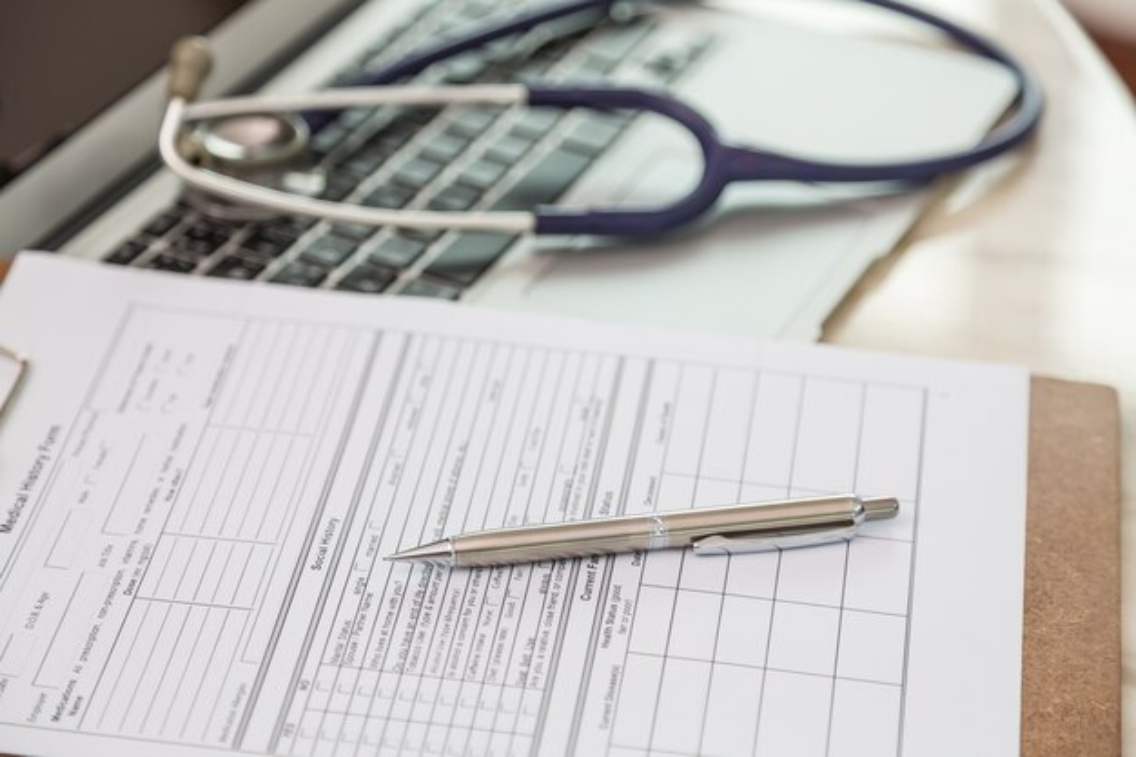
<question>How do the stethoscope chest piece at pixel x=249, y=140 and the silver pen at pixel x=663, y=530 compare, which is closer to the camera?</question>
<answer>The silver pen</answer>
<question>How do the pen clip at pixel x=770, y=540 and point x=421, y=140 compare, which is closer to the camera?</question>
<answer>The pen clip at pixel x=770, y=540</answer>
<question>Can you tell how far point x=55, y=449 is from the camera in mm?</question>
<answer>716 millimeters</answer>
